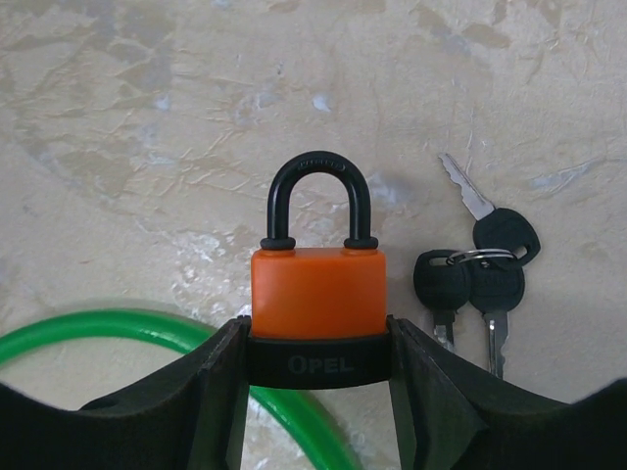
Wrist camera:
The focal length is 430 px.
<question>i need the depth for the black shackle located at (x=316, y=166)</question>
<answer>0.130 m</answer>
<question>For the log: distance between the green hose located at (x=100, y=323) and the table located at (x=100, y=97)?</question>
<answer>0.109 m</answer>
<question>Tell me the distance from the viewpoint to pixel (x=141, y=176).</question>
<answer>0.203 m</answer>
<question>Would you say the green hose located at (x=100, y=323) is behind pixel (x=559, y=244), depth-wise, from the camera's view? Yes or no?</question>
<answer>yes</answer>
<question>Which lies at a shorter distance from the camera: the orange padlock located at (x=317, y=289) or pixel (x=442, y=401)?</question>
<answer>pixel (x=442, y=401)</answer>
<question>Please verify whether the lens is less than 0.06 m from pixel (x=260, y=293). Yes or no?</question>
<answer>no</answer>
